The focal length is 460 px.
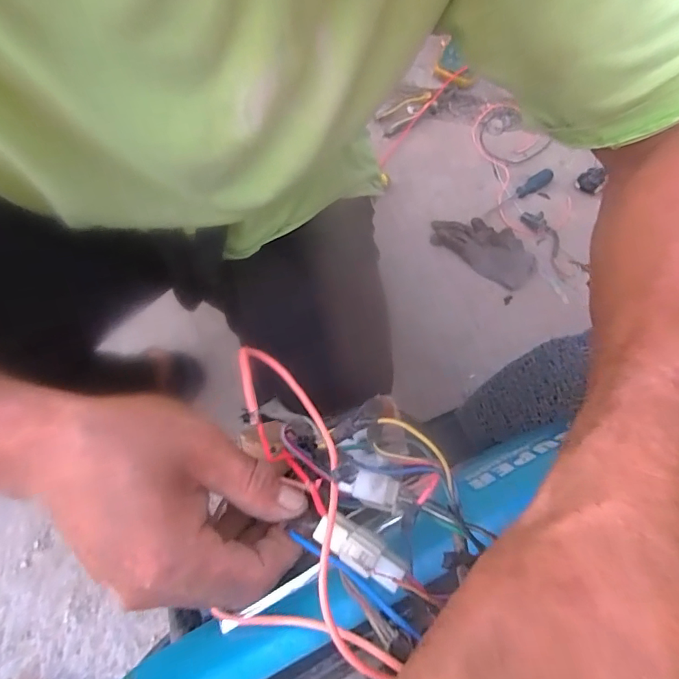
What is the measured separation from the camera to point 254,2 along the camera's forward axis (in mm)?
201

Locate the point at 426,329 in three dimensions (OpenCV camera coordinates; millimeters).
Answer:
(157, -19, 836)

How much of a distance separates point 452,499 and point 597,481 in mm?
79

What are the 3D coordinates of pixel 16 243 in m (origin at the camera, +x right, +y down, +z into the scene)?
(-0.280, -0.083, 0.383)

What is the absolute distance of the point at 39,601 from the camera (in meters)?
0.661

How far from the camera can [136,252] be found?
46.0 cm

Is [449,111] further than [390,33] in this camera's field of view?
Yes

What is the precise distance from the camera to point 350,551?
197 mm

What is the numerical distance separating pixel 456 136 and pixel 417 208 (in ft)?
0.792

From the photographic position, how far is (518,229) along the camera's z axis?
0.912m

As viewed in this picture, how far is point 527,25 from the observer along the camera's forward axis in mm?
216

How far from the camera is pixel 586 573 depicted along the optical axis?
127 mm

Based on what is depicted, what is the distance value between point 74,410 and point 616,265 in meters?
0.255

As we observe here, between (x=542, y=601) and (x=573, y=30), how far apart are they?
0.230m

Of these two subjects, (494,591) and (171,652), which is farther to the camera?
(171,652)

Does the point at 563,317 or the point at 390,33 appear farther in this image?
the point at 563,317

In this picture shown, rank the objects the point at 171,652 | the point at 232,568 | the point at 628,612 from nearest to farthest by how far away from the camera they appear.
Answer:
the point at 628,612 < the point at 232,568 < the point at 171,652

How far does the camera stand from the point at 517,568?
0.136m

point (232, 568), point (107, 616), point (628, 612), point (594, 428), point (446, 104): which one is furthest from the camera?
point (446, 104)

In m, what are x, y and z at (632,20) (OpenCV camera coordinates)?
(0.124, -0.136, 0.196)

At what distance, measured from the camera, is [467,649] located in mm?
131

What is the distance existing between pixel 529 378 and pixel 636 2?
0.308m

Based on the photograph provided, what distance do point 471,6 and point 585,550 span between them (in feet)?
0.803
